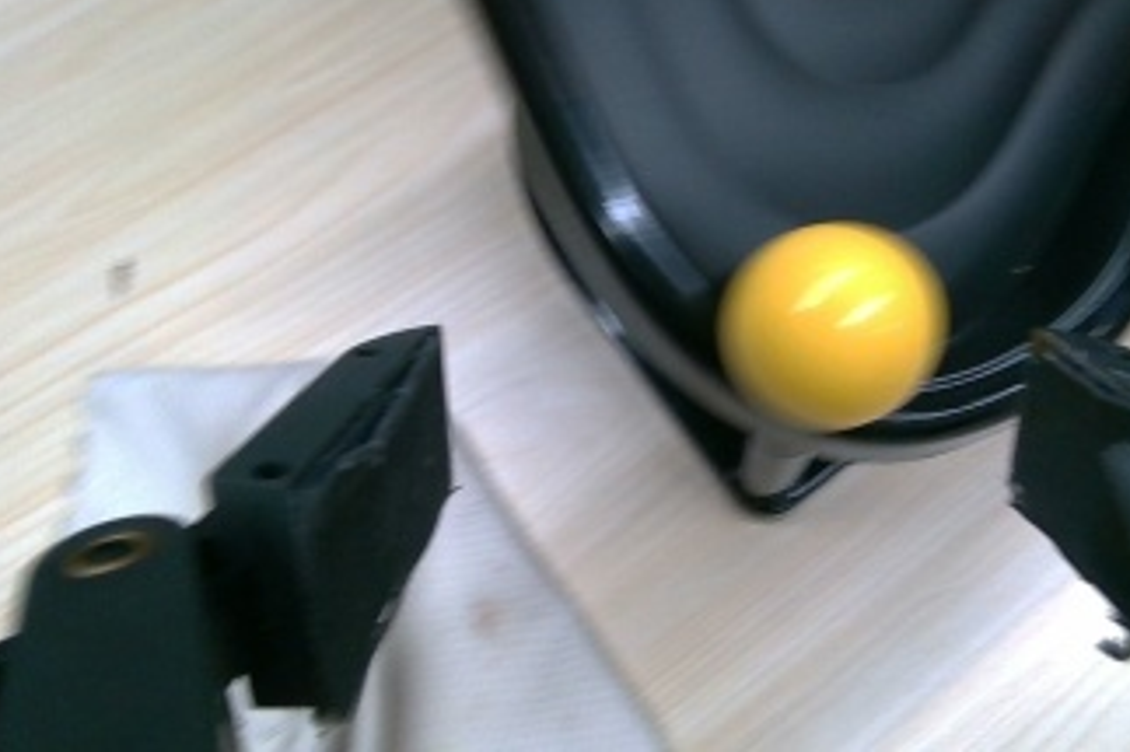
Question: Find the true width of the yellow knob at (834, 327). (Unit: centimetres) No need to be exact.
Answer: 4

Question: Depth-wise, which is further back, the white cloth at (502, 631) or the yellow knob at (834, 327)?
Answer: white cloth

